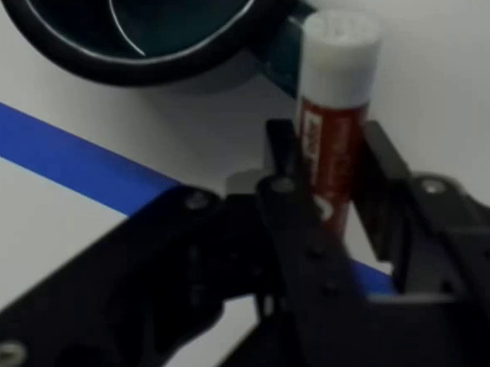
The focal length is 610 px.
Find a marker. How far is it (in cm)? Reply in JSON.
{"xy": [341, 31], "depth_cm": 14.4}
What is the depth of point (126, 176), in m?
0.280
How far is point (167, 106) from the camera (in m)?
0.279
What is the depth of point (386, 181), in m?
0.136
